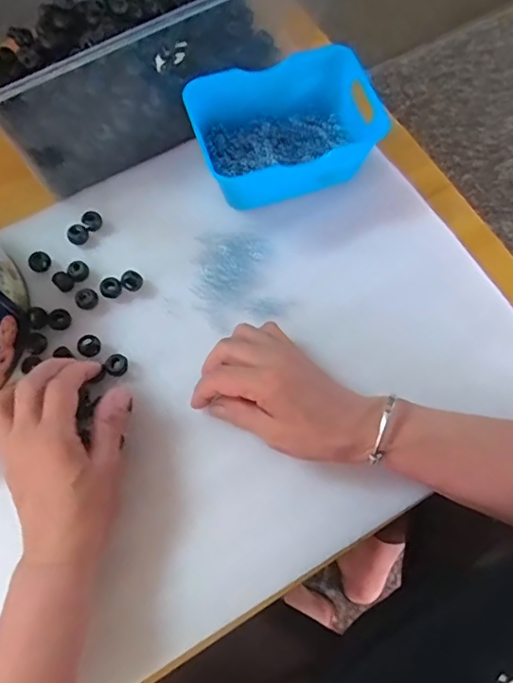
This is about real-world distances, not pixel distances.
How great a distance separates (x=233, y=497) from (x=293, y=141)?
1.050 feet

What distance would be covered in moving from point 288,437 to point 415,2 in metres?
1.732

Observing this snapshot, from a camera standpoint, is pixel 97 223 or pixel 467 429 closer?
pixel 467 429

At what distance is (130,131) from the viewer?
45.5cm

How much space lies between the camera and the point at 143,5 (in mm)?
506

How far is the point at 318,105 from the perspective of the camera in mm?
487

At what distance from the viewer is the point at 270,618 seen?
0.458m

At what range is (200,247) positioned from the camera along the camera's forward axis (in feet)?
1.510

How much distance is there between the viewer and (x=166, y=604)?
1.248ft

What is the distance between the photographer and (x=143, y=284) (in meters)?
0.449

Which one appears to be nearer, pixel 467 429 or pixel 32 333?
pixel 467 429

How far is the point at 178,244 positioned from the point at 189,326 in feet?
0.256

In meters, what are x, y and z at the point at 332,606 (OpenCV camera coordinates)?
(0.116, 0.406, 0.816)

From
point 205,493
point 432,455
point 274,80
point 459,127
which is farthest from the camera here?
point 459,127

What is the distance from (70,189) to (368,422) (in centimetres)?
33.0

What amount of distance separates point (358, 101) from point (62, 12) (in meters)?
0.289

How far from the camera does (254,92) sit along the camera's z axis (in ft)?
1.516

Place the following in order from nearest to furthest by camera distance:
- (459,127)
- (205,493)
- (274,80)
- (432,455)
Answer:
(432,455), (205,493), (274,80), (459,127)

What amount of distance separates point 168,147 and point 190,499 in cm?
31.7

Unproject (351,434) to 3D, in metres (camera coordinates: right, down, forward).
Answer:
(0.064, 0.063, 0.361)

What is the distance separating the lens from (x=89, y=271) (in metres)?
0.451

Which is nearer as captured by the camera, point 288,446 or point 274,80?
point 288,446

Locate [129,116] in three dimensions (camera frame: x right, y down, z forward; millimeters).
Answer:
(-107, -188, 447)
